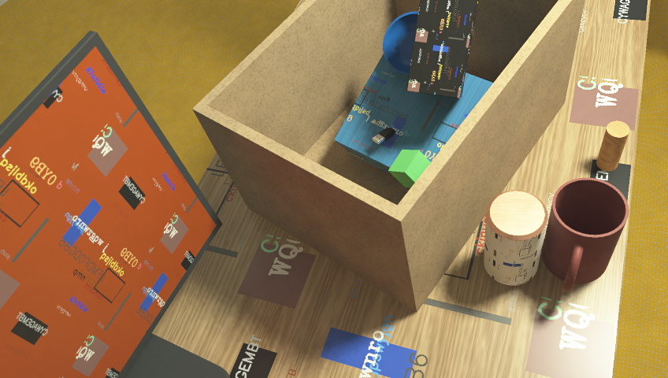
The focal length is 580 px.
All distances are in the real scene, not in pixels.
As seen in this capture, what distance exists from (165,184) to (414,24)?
412 millimetres

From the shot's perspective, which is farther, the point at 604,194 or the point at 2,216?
the point at 604,194

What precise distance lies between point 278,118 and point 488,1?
0.332 meters

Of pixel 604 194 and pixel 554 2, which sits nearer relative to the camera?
pixel 604 194

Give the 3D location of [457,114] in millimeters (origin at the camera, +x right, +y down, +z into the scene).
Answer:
(163, -99, 773)

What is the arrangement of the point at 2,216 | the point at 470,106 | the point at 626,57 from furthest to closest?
the point at 626,57 → the point at 470,106 → the point at 2,216

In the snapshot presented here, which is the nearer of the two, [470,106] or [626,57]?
[470,106]

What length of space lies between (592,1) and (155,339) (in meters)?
0.874

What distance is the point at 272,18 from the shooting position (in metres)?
2.532

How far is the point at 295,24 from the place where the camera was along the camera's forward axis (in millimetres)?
756

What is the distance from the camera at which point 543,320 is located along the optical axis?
0.696 metres

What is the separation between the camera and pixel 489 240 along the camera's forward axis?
2.203 feet

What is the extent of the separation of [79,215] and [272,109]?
0.330 metres

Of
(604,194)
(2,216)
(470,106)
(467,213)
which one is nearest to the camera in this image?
(2,216)

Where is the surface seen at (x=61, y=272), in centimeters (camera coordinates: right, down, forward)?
(-24.8, 7.5, 53.0)

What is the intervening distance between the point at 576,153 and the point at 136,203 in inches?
23.24

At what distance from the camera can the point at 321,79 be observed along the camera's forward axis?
2.807 feet

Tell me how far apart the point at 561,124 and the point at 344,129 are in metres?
0.317

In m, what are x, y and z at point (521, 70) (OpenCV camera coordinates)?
(0.208, -0.131, 0.646)

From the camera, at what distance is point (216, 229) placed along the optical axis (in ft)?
2.420

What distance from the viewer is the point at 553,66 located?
74.0 centimetres

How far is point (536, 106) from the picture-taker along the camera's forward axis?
2.493 feet

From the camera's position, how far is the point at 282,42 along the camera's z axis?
2.468 ft
